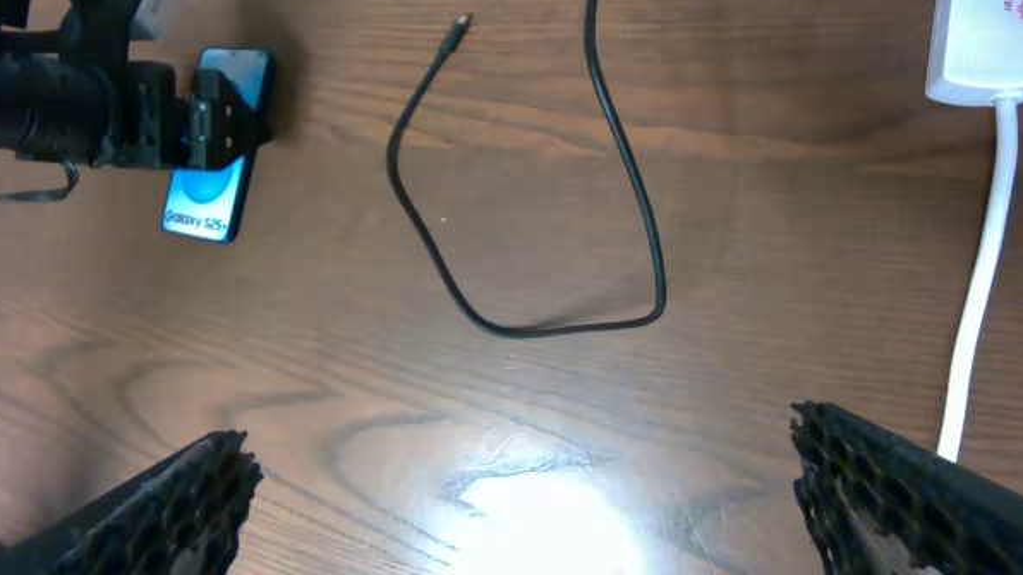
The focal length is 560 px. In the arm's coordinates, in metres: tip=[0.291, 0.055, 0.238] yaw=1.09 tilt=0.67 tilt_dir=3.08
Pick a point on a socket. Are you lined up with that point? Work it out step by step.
Socket: at (991, 26)
Spot straight below the gripper: (635, 392)
Error right in the image ≈ 0.179 m
Error up in the image ≈ 0.180 m
Image right, in the arm's axes = (cos(yaw), sin(yaw)) = (cos(1.09), sin(1.09)) = (0.462, 0.887)
Image up, in the arm's axes = (-sin(yaw), cos(yaw)) = (-0.887, 0.462)
Move = error right × image right + error up × image up = 0.179 × (0.462, 0.887) + 0.180 × (-0.887, 0.462) = (-0.077, 0.242) m
Target = tip + move = (0.291, 0.055) + (-0.077, 0.242) = (0.214, 0.297) m
Distance to move = √((-0.077)² + 0.242²) = 0.254 m
Lined up (within 0.02 m)? 0.254 ≥ 0.02, so no
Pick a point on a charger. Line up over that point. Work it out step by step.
Charger: at (520, 330)
Spot straight below the gripper: (635, 392)
Error right in the image ≈ -0.069 m
Error up in the image ≈ 0.036 m
Image right, in the arm's axes = (cos(yaw), sin(yaw)) = (cos(1.09), sin(1.09)) = (0.462, 0.887)
Image up, in the arm's axes = (-sin(yaw), cos(yaw)) = (-0.887, 0.462)
Move = error right × image right + error up × image up = -0.069 × (0.462, 0.887) + 0.036 × (-0.887, 0.462) = (-0.064, -0.045) m
Target = tip + move = (0.291, 0.055) + (-0.064, -0.045) = (0.227, 0.010) m
Distance to move = √((-0.064)² + (-0.045)²) = 0.078 m
Lined up before the move (within 0.02 m)? 0.078 ≥ 0.02, so no
